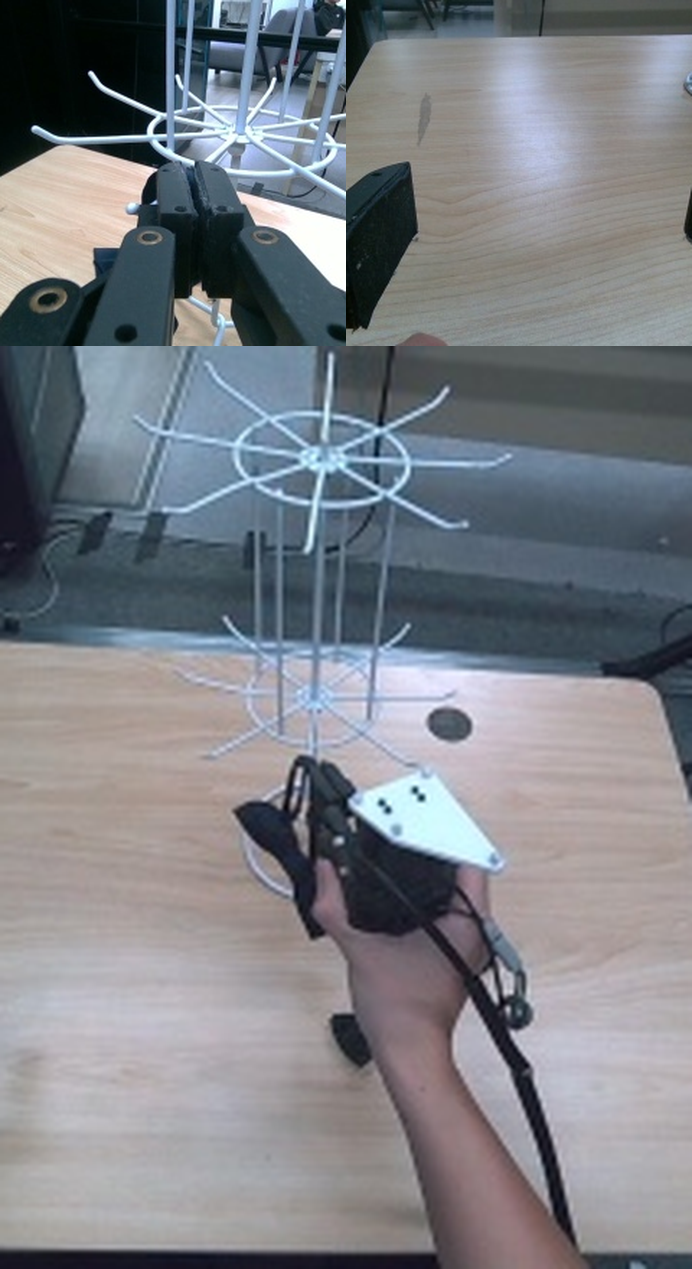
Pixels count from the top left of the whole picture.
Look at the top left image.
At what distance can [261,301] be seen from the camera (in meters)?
0.061

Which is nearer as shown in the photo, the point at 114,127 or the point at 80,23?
the point at 80,23

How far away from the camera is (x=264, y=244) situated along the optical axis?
2.73 inches

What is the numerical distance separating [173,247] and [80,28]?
138.6cm

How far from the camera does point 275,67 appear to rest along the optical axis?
3.465 m

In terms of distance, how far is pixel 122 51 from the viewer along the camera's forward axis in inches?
49.68

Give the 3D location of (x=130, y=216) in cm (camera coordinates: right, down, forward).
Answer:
(-5.8, 6.0, 42.4)

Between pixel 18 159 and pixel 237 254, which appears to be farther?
pixel 18 159

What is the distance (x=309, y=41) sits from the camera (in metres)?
0.955

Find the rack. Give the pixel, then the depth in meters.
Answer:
(241, 136), 0.174 meters

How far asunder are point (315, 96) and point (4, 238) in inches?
51.84

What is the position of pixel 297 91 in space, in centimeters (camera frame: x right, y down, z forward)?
(123.2, -80.8, 313.4)

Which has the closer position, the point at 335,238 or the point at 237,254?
the point at 237,254

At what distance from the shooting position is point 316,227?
0.421 m

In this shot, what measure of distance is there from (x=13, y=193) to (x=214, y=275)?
0.456 metres

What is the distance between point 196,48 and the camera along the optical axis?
5.422 ft

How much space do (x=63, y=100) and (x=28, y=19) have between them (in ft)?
1.154

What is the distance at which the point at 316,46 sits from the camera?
0.956m
